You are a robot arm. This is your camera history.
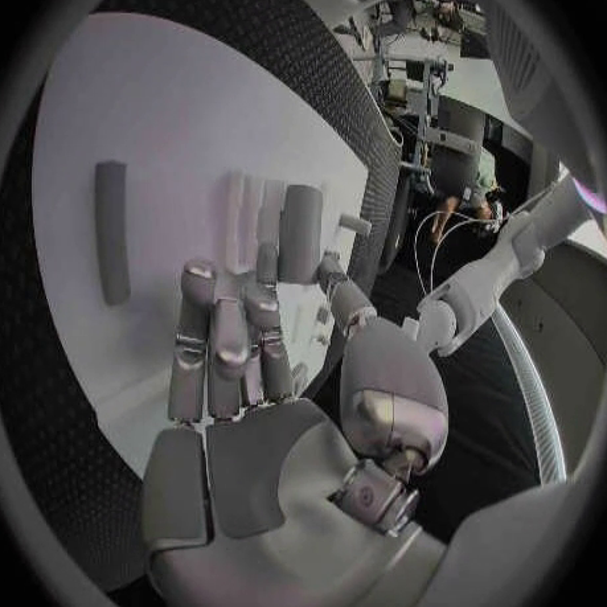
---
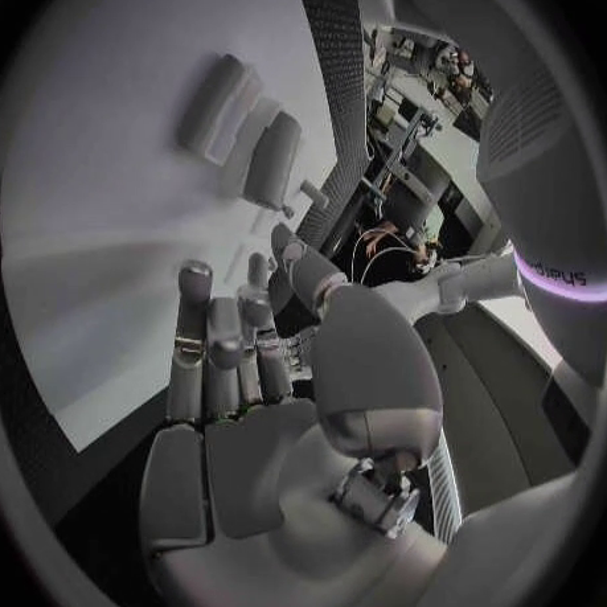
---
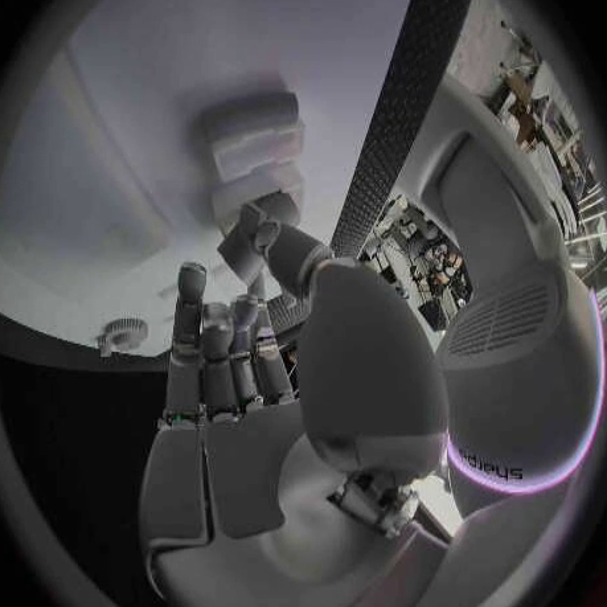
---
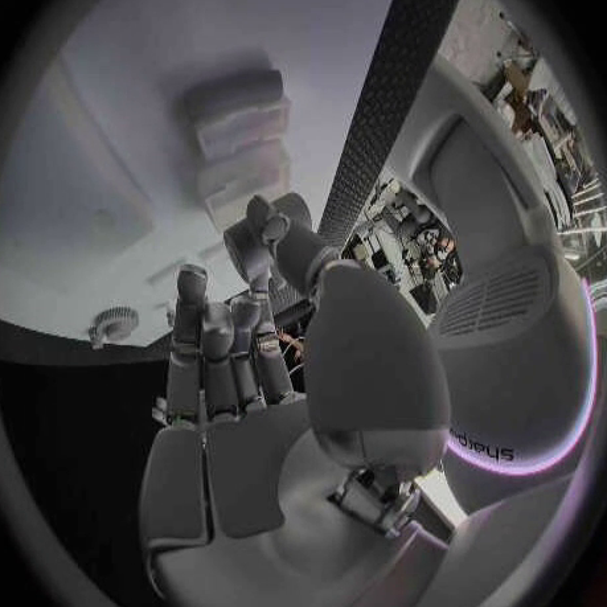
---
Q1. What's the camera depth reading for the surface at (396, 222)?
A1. Its depth is about 1934 millimetres.

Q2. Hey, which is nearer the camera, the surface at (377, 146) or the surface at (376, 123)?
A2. The surface at (376, 123), it seems.

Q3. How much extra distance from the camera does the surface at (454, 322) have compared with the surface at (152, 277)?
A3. Just about 36 millimetres.

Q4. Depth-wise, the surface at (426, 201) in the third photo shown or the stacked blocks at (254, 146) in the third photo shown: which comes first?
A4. The stacked blocks at (254, 146) in the third photo shown is closest.

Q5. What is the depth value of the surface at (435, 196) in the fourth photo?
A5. Around 248 millimetres.

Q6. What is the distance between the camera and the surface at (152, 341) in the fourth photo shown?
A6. The camera is 279 millimetres from the surface at (152, 341) in the fourth photo shown.

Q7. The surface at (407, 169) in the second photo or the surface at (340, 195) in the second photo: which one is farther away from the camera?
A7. The farther one is the surface at (407, 169) in the second photo.

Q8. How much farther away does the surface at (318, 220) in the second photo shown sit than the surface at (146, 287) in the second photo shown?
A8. 330 millimetres farther.

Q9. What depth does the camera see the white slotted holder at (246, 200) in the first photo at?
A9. Close to 102 millimetres.

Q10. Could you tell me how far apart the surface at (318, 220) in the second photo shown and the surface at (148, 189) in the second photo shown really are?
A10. 406 millimetres or so.

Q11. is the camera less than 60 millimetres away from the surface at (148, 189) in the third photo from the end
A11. no

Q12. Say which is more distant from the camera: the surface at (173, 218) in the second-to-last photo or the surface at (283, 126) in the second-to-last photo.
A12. The more distant is the surface at (173, 218) in the second-to-last photo.

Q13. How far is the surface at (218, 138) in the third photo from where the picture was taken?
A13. Looks like 69 millimetres.

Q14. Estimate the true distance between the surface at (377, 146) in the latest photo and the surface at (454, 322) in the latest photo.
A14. Looks like 197 millimetres.

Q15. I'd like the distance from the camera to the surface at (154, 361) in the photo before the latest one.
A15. Maybe 309 millimetres.

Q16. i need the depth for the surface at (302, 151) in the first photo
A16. 137 millimetres, roughly.

